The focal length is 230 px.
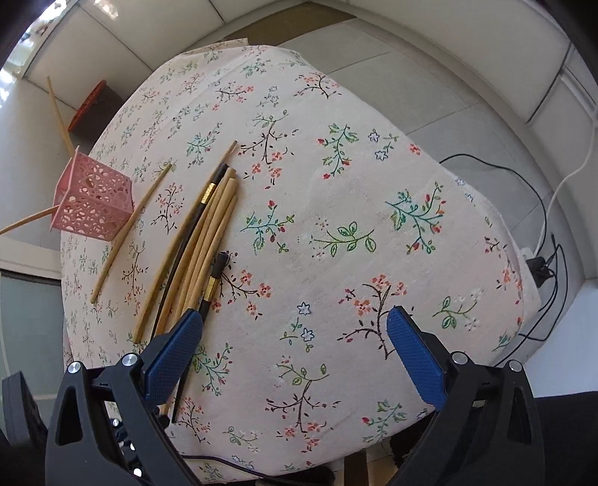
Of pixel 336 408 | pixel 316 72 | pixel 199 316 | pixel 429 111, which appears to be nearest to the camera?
pixel 199 316

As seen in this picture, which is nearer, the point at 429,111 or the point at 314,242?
the point at 314,242

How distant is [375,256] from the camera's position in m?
0.148

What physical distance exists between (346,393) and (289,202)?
0.148 meters

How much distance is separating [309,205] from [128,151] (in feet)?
1.052

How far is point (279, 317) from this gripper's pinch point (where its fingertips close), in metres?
0.036

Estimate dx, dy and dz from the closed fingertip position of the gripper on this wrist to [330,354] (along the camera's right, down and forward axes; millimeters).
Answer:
(23, 37, 15)

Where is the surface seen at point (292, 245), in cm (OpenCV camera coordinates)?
(-0.2, -0.2, 16.7)

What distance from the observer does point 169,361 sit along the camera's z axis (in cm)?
7.3

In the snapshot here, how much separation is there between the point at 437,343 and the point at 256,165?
0.184 meters

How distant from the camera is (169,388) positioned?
6.9 centimetres

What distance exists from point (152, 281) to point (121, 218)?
0.102 metres

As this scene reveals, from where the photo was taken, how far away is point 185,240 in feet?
0.626

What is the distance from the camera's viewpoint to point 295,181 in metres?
0.176

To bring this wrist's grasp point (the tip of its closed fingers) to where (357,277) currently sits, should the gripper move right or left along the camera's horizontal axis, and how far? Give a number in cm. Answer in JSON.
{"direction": "right", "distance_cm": 4.0}

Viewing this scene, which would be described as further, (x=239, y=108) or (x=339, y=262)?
(x=239, y=108)

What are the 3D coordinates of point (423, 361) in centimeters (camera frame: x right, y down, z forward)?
(5.0, 4.5, 7.2)

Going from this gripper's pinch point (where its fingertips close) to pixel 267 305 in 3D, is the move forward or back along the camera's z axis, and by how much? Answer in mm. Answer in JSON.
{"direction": "forward", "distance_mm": 35}

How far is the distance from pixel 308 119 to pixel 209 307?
0.184 m

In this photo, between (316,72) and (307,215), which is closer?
(307,215)

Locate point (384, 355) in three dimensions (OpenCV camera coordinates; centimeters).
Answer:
(6.0, 7.3, 13.4)

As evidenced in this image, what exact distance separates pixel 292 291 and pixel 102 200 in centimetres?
23.5

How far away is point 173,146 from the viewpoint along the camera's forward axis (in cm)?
23.3

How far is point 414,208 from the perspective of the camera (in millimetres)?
145

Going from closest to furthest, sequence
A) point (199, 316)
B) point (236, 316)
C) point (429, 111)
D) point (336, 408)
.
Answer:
point (199, 316) → point (336, 408) → point (236, 316) → point (429, 111)

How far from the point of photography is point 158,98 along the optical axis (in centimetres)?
27.8

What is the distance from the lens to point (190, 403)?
0.549ft
